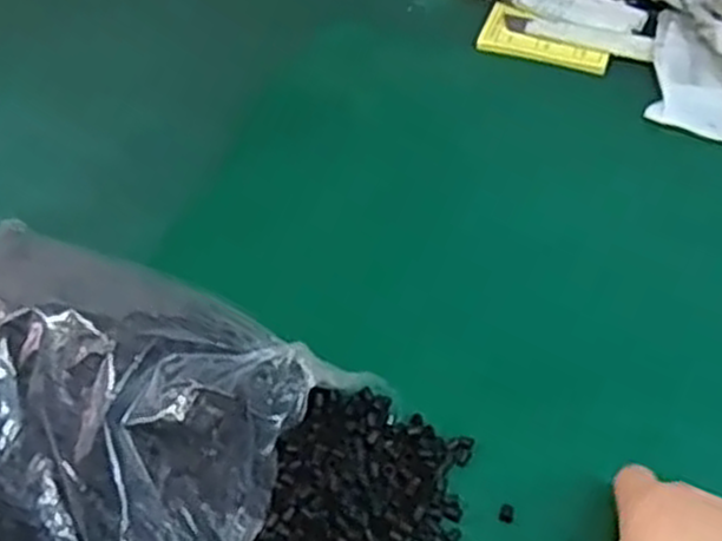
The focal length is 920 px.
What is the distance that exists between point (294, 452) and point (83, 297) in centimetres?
15.1

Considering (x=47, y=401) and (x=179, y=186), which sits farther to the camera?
(x=179, y=186)

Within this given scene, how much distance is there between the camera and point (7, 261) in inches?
22.74

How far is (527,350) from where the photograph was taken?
0.565m

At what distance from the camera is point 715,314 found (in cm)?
55.6

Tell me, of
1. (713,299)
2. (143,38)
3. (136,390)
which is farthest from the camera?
(143,38)

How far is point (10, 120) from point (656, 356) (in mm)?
531

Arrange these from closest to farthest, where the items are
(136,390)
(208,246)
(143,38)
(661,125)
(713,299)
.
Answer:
(136,390), (713,299), (208,246), (661,125), (143,38)

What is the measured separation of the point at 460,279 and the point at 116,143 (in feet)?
0.972

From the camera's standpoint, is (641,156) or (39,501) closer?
(39,501)

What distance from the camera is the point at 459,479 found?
52.0 centimetres

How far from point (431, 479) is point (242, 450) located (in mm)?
114

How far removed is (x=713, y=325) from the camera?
55.2 cm

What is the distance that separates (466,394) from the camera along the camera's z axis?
552 millimetres

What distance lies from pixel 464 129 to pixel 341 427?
0.279 meters

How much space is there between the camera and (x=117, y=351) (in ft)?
1.585

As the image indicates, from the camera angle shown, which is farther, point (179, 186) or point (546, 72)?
point (546, 72)

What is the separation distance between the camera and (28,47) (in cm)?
80.8

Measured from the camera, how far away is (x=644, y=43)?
0.748 m

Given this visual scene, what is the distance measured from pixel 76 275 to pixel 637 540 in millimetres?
346

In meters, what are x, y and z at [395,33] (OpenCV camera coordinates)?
(0.030, -0.204, 0.787)

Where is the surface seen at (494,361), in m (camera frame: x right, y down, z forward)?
(0.081, 0.055, 0.564)

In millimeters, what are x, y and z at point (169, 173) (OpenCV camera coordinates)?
(-142, -72, 679)
